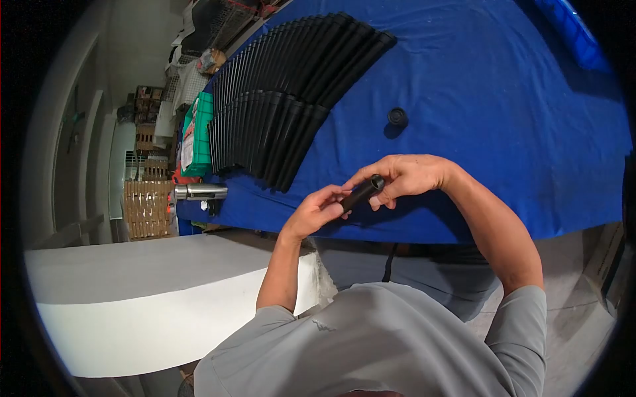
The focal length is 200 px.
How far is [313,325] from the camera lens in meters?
0.27

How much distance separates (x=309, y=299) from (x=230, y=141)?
113.9cm

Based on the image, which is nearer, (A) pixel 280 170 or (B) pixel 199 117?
(A) pixel 280 170

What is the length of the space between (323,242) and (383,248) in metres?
0.19

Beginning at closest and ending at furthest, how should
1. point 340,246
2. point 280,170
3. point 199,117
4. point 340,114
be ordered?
1. point 340,114
2. point 280,170
3. point 340,246
4. point 199,117

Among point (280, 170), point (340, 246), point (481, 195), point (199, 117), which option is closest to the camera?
point (481, 195)

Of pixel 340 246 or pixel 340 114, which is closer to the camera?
pixel 340 114

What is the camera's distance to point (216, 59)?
2201 millimetres

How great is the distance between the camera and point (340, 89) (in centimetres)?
42.6

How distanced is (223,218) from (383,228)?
2.461 feet

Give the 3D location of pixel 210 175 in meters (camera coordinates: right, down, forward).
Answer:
(-0.660, -0.144, 0.978)

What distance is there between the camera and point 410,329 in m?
0.24

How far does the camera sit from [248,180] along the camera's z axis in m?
0.68

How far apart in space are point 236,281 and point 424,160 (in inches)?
35.53

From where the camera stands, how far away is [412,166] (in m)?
0.27

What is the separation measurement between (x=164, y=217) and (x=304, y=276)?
12.014 feet

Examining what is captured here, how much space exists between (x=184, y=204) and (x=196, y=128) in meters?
0.86

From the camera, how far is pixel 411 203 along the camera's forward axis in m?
0.34

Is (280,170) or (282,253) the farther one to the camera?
(280,170)

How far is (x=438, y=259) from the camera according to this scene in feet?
1.37

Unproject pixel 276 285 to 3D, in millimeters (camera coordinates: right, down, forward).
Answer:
(-111, 177, 391)

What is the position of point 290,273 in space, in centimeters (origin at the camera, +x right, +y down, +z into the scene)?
(-8.3, 15.4, 40.6)

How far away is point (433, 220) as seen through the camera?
1.075 feet
